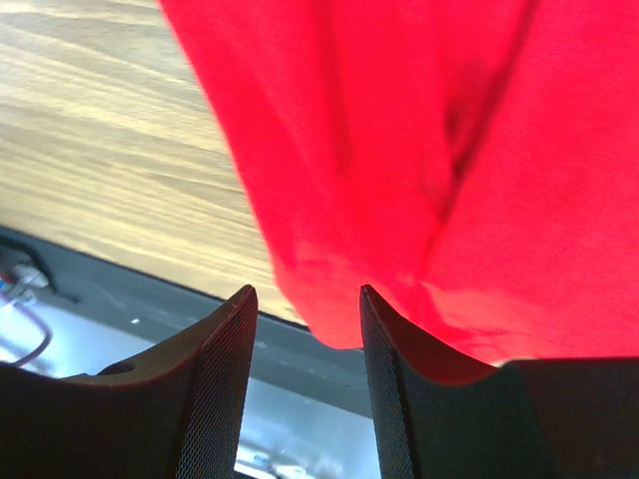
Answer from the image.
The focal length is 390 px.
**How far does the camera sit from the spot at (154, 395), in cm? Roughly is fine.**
6

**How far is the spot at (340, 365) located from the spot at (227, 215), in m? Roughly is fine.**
0.16

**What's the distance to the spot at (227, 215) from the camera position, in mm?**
220

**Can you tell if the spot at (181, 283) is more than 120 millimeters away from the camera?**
Yes

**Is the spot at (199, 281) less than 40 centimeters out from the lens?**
Yes

